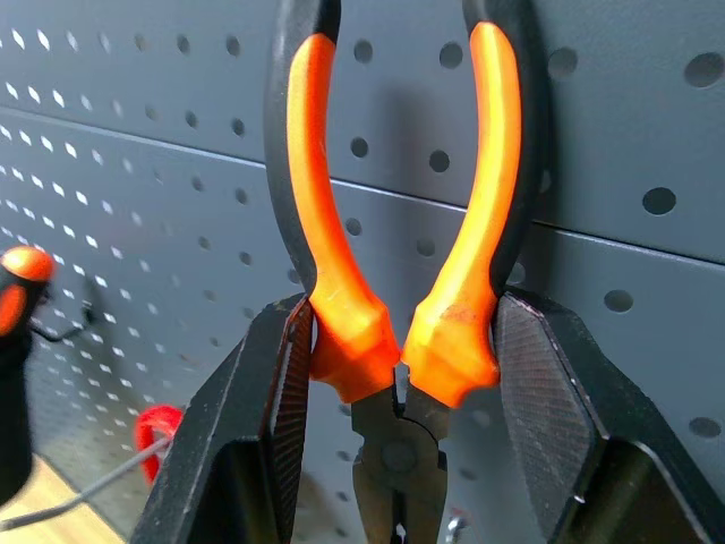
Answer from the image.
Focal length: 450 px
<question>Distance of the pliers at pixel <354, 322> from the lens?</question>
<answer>8.9 cm</answer>
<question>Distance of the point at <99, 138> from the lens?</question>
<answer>19.7 cm</answer>
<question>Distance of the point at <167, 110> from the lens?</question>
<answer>16.8 cm</answer>
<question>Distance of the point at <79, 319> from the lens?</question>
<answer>26.7 cm</answer>
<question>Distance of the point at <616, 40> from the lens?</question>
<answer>8.9 cm</answer>
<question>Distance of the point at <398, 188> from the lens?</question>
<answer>13.1 cm</answer>
